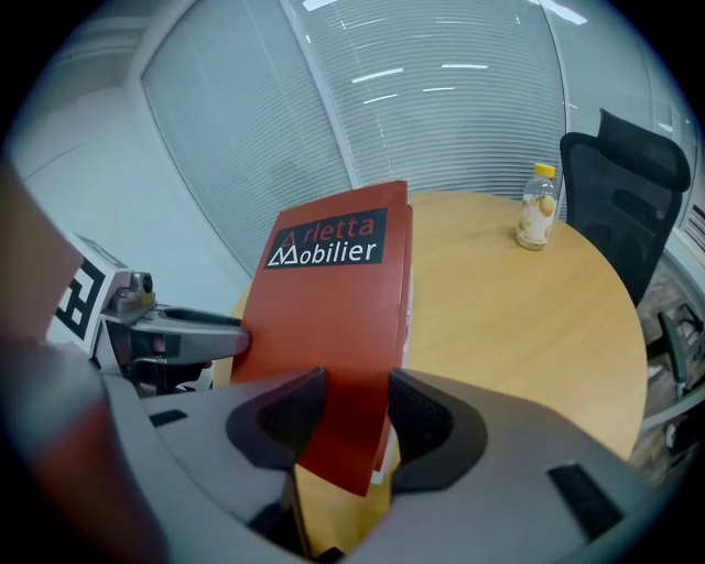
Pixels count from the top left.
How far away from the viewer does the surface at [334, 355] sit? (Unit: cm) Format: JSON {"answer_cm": 10.5}
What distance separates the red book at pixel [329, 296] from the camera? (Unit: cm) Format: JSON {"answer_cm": 11.6}
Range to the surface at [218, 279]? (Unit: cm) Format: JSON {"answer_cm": 109.2}
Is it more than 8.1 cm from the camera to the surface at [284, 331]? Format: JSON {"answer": true}
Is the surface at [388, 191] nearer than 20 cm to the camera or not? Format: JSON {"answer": true}
